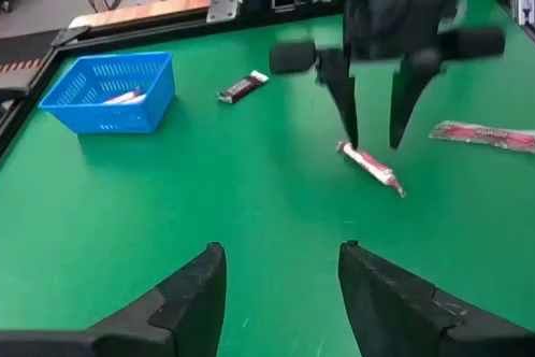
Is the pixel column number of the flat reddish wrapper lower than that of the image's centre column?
No
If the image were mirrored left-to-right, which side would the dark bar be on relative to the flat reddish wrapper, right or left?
Right
